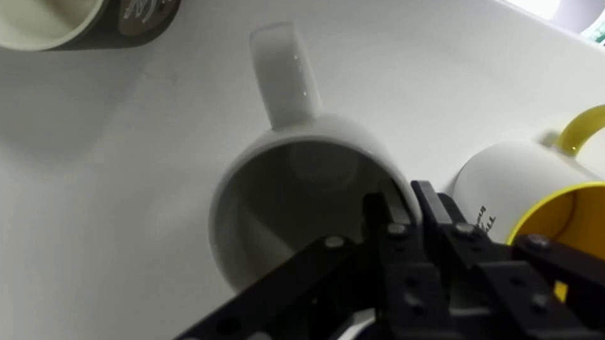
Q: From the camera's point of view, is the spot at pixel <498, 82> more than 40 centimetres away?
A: No.
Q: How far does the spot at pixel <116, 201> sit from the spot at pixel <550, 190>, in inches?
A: 10.8 inches.
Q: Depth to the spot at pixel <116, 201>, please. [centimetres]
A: 31.5 centimetres.
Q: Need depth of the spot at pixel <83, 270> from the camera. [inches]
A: 13.1 inches.
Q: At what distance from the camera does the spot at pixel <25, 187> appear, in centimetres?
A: 31.9 centimetres.
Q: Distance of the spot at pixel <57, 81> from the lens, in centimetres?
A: 29.5 centimetres.
